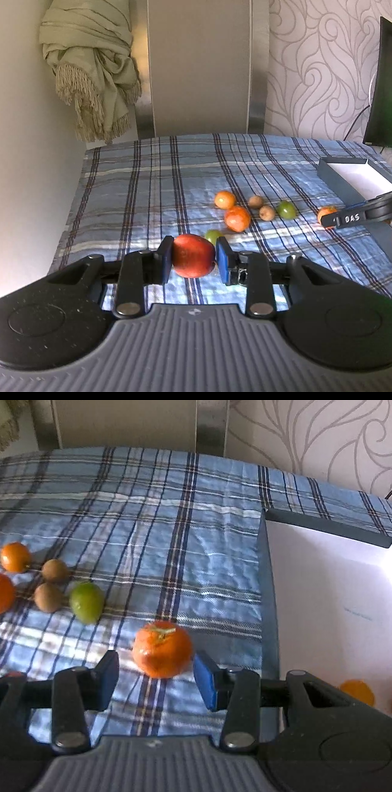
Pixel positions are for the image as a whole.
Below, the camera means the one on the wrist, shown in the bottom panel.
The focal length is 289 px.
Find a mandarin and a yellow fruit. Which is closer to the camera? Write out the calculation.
Mandarin: at (162, 649), depth ≈ 17.7 cm
Yellow fruit: at (358, 691), depth ≈ 13.8 cm
Comparison: 13.8 < 17.7
Closer: yellow fruit
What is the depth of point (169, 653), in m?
0.177
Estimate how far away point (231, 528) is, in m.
0.313
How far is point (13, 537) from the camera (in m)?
0.317
